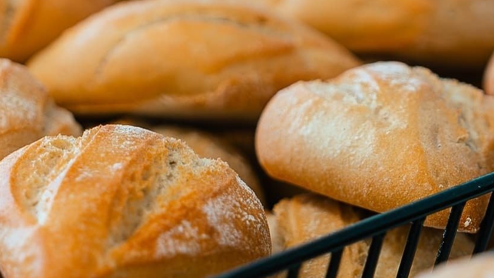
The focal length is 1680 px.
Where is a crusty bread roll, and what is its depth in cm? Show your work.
Position in the image: (185, 57)
Edge pixels: (29, 65), (346, 51)
Span in the image = sqrt((346 - 29)^2 + (65 - 51)^2) = 317 px
True span: about 13.0 cm
Distance = focal length * true span / span in the image = 1680 * 13.0 / 317 = 68.9 cm
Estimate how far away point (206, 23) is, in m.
0.69
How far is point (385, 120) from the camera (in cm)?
63.1
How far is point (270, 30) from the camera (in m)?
0.70
